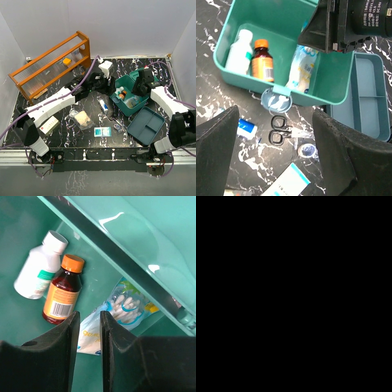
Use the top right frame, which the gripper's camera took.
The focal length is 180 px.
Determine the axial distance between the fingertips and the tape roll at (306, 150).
5.8 cm.
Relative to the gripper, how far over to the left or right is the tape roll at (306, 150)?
6.4 cm right.
